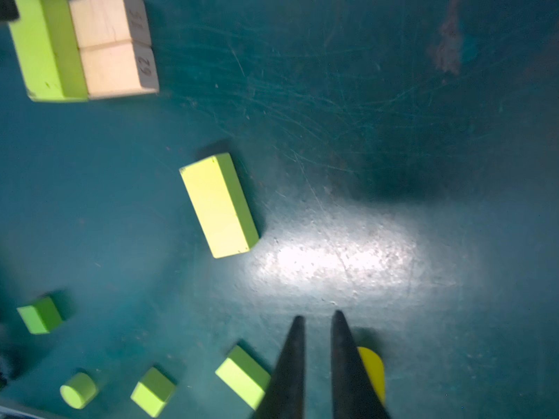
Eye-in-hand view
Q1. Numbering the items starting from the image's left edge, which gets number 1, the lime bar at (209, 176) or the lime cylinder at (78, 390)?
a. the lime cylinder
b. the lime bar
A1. a.

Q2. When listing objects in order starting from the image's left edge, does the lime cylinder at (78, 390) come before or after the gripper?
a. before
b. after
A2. a.

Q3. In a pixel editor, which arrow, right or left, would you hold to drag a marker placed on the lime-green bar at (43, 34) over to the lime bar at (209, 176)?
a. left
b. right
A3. b.

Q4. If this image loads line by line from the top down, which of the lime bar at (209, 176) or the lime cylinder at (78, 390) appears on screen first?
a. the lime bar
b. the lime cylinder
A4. a.

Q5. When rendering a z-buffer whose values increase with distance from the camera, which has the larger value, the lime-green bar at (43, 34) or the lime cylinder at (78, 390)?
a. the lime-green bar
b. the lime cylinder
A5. b.

